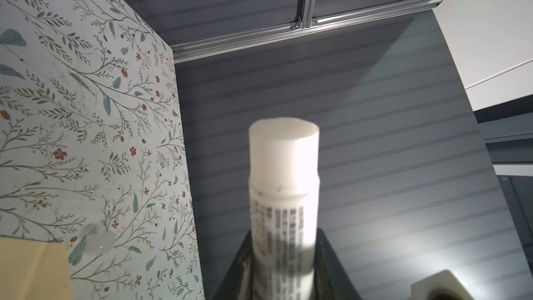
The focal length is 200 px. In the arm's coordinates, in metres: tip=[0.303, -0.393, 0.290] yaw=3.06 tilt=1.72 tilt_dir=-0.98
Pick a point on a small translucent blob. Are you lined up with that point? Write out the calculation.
Small translucent blob: at (97, 242)
Where the gripper would land if lowered vertically: left of the image
Offset right in the image ≈ -0.008 m (as if seen from straight overhead; perspective puts the point's pixel right of the landing spot)
Offset up in the image ≈ 0.208 m
Image right, in the arm's axes = (cos(yaw), sin(yaw)) = (cos(3.06), sin(3.06)) = (-0.997, 0.082)
Image up, in the arm's axes = (-sin(yaw), cos(yaw)) = (-0.082, -0.997)
Move = offset right × image right + offset up × image up = -0.008 × (-0.997, 0.082) + 0.208 × (-0.082, -0.997) = (-0.009, -0.208) m
Goal = tip + move = (0.303, -0.393) + (-0.009, -0.208) = (0.294, -0.601) m
Distance to move = √((-0.009)² + (-0.208)²) = 0.208 m
Lined up (within 0.02 m)? 0.208 ≥ 0.02, so no
